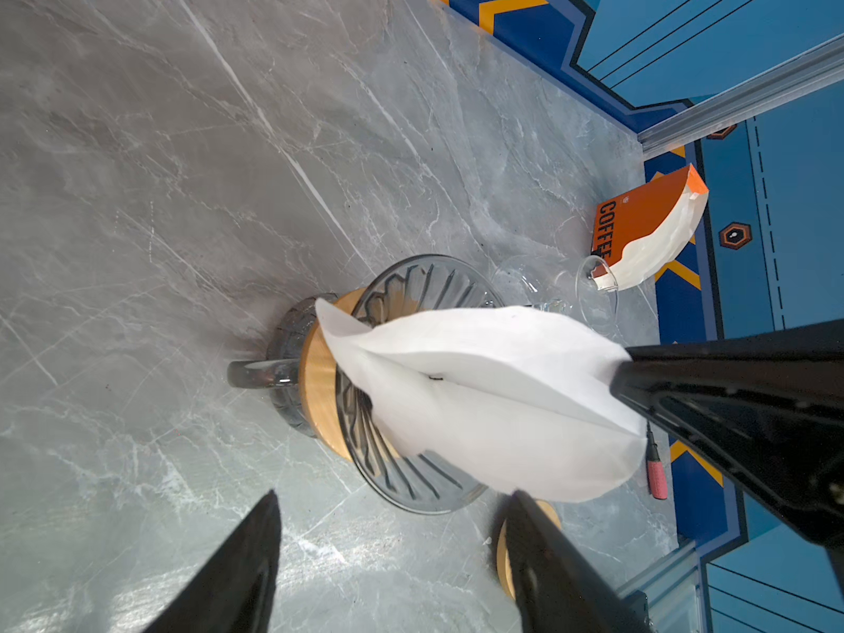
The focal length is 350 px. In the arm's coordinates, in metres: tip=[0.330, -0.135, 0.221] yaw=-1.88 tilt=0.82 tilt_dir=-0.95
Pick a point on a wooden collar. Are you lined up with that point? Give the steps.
Wooden collar: pixel (315, 377)
Where the gripper would land if it went straight down: (242, 421)
Gap right in the image ≈ 0.015 m
Gap up in the image ≈ 0.031 m
Image right, in the arm's axes = (cos(yaw), sin(yaw)) = (cos(-1.88), sin(-1.88)) = (-0.304, -0.953)
Image up, in the arm's axes = (-sin(yaw), cos(yaw)) = (0.953, -0.304)
Move = gap right × image right + gap up × image up = 0.015 × (-0.304, -0.953) + 0.031 × (0.953, -0.304) = (0.025, -0.024) m
Target = tip + move = (0.330, -0.135) + (0.025, -0.024) = (0.355, -0.159) m
Length of the move = √(0.025² + (-0.024)²) = 0.035 m
Lined up (within 0.02 m)? 0.035 ≥ 0.02, so no
